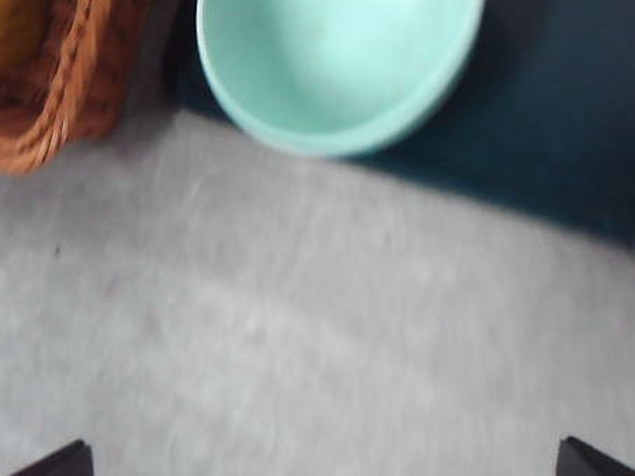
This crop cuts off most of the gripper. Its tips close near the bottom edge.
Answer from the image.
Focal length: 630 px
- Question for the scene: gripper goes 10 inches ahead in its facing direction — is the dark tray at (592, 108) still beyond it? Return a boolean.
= False
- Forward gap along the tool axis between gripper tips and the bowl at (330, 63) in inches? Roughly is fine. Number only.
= 9
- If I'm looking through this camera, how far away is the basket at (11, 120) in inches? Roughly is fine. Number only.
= 13
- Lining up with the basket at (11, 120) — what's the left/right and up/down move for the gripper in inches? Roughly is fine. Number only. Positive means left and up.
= [7, 2]
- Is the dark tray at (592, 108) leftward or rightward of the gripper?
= right
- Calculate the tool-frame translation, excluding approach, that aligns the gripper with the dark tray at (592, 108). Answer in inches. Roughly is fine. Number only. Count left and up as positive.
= [-4, 2]
